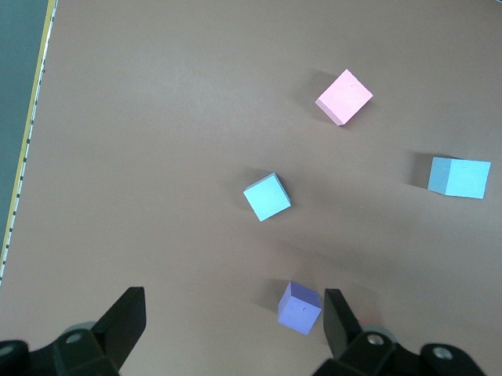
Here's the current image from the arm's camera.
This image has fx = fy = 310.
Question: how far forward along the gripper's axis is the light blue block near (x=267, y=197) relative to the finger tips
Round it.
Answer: 36 cm

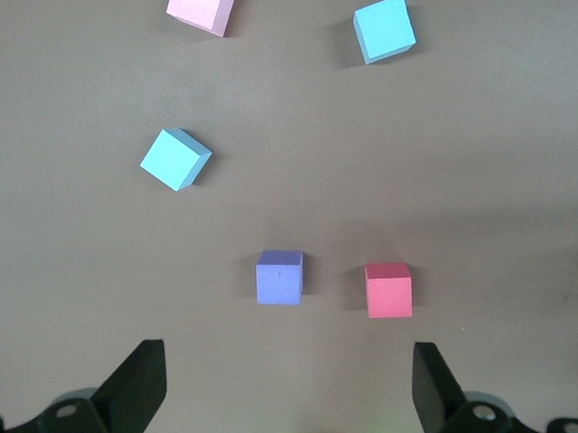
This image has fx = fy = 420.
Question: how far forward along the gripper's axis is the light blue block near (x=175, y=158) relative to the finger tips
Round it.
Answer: 40 cm

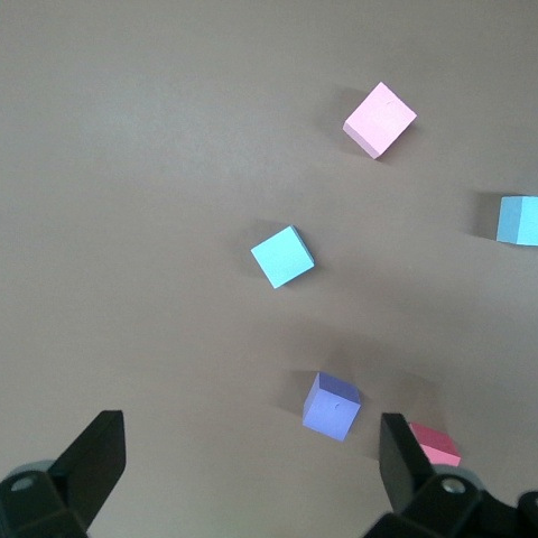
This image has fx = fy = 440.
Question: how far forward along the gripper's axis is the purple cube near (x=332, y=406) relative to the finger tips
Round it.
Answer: 41 cm

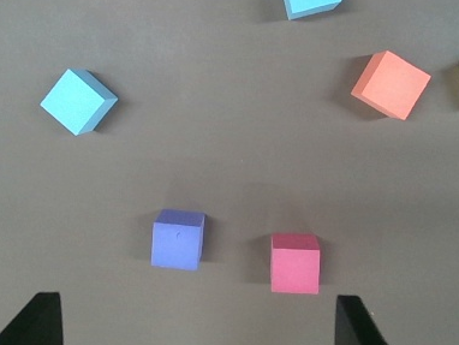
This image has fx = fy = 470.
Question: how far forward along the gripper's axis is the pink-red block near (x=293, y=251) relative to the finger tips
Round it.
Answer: 42 cm

